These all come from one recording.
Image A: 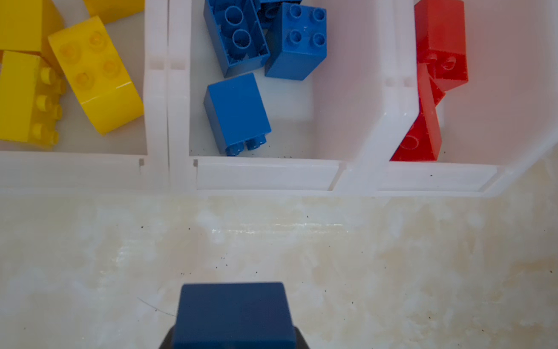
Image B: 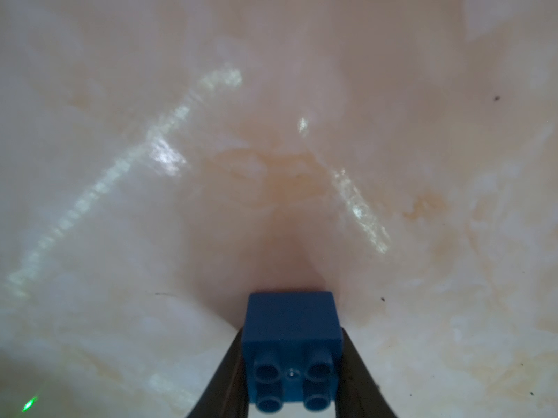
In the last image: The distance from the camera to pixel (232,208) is 0.078 m.
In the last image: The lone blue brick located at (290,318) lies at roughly 0.081 m from the camera.
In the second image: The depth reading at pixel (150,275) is 0.088 m.
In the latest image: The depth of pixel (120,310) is 0.094 m.
